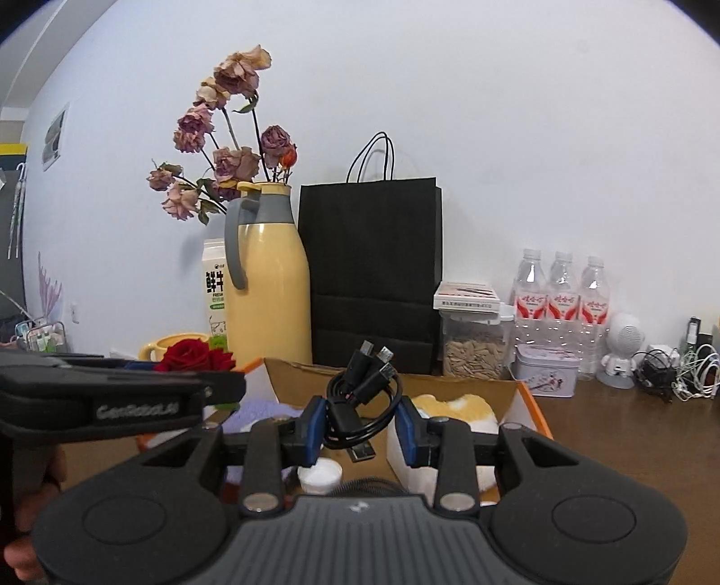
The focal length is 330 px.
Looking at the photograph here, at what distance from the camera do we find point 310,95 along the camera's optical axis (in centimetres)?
60.7

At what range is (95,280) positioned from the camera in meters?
1.029

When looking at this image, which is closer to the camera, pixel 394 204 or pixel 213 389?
pixel 213 389

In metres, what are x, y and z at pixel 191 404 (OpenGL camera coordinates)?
(-0.061, -0.029, -0.108)

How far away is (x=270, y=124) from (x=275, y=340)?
0.522m

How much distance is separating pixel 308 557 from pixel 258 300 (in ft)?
1.453

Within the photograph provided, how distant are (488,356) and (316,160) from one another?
0.512 m

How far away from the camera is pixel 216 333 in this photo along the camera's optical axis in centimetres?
59.8

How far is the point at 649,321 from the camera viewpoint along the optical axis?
1.586 feet

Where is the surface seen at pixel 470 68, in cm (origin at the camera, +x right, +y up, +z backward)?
(21.5, 50.6, -49.0)

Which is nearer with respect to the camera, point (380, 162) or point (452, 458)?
point (452, 458)

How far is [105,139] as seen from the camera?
870 mm

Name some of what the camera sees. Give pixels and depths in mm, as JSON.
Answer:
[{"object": "open cardboard box", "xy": [518, 392], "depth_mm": 340}]

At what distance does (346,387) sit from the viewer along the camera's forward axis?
0.503 feet

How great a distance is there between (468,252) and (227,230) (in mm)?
417

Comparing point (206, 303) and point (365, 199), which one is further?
point (206, 303)

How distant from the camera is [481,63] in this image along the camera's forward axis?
479mm

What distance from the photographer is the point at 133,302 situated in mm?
946
